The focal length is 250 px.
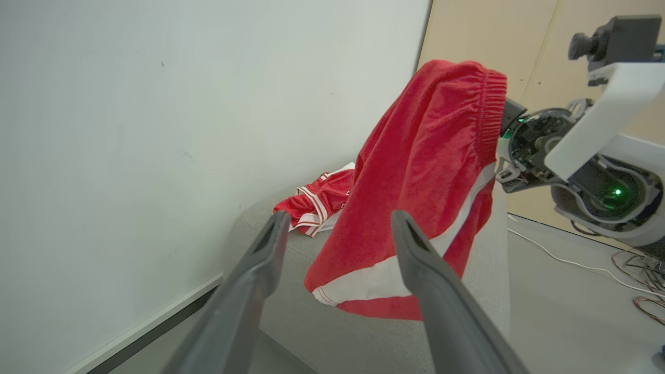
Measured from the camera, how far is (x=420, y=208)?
8.40 inches

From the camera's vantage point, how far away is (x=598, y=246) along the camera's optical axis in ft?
3.847

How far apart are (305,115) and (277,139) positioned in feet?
0.441

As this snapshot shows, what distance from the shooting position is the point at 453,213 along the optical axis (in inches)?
8.08

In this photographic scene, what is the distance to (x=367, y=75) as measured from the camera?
3.448 ft

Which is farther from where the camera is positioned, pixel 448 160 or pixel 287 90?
pixel 287 90

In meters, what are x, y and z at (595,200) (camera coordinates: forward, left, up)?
(0.170, -0.185, -0.002)

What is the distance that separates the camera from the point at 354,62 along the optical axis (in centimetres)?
93.4

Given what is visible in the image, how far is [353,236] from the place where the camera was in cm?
26.9

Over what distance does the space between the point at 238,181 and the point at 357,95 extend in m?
0.634

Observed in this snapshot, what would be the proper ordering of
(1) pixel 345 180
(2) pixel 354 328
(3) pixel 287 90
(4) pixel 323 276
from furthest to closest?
(3) pixel 287 90
(1) pixel 345 180
(2) pixel 354 328
(4) pixel 323 276

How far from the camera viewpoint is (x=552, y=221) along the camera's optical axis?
127.0 centimetres

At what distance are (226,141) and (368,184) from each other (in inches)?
18.25

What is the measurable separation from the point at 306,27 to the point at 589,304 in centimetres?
131.5

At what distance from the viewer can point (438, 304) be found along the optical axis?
0.220 ft

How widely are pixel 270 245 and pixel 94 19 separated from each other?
480 millimetres

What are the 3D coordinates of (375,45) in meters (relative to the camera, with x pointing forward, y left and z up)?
(1.027, -0.178, 0.624)

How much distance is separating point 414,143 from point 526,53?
130.4cm

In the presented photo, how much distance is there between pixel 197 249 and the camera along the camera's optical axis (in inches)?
24.75

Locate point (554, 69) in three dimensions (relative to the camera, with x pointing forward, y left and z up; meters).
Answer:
(1.038, -0.948, 0.548)

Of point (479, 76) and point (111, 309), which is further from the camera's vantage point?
point (111, 309)

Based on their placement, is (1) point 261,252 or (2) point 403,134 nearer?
(1) point 261,252

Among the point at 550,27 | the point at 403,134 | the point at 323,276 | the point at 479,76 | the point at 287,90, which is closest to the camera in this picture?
the point at 479,76
